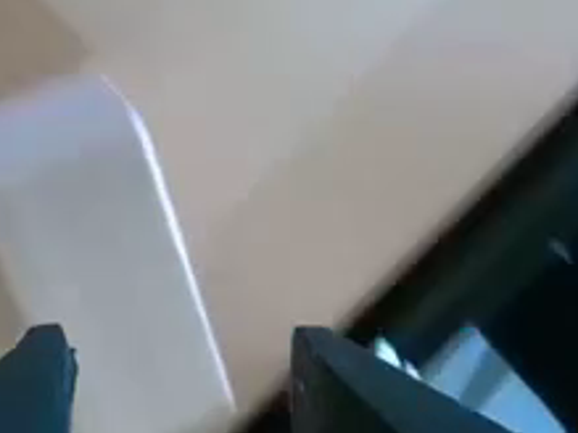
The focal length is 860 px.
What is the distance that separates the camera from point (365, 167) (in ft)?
0.637

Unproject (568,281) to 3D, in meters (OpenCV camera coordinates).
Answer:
(0.066, 0.016, 0.232)

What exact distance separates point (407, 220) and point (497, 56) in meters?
0.040

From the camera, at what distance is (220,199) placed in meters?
0.178

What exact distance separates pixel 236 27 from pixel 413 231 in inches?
2.91

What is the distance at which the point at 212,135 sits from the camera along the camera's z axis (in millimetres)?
169

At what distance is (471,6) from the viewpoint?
0.188 m

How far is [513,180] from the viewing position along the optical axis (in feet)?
0.712

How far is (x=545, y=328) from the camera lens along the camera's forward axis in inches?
9.31

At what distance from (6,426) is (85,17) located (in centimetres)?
9.0

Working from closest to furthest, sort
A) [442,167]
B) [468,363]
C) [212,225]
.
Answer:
[212,225] < [442,167] < [468,363]

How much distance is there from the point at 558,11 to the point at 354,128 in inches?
2.06

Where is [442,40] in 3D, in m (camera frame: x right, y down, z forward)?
(0.030, -0.036, 0.189)

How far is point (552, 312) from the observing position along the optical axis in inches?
9.22

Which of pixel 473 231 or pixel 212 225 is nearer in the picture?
pixel 212 225

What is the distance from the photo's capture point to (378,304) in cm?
21.5

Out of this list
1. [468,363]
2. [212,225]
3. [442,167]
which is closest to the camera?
[212,225]

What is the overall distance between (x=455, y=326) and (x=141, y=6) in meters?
0.114

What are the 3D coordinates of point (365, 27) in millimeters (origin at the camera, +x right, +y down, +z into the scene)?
(14, -37, 176)

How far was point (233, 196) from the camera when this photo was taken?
0.587 feet
